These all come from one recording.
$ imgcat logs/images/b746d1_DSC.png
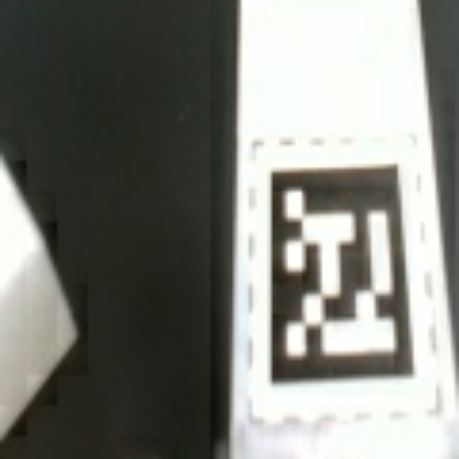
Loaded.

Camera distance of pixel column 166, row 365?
17 cm
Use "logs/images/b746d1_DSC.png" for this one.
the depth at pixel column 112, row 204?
19 cm
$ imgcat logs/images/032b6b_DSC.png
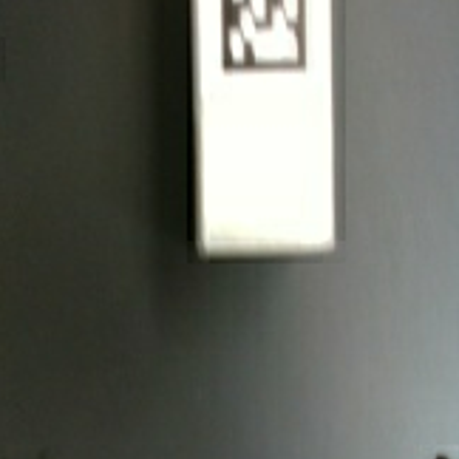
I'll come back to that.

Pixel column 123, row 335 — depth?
13 cm
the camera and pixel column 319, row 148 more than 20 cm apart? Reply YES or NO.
NO
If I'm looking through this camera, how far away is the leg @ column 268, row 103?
10 cm
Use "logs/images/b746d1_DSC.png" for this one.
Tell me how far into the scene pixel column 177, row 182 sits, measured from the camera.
19 cm
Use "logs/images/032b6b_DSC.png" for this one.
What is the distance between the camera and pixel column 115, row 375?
13 cm
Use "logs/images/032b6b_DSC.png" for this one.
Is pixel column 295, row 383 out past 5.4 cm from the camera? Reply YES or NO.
YES
